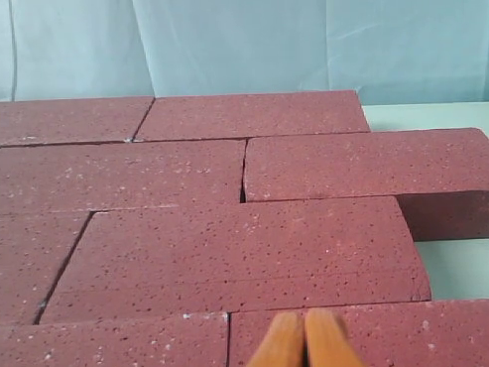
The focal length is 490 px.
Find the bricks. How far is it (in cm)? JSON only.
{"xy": [241, 252], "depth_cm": 33.7}
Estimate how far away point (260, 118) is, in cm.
52.1
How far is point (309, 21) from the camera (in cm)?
62.1
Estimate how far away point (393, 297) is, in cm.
29.9
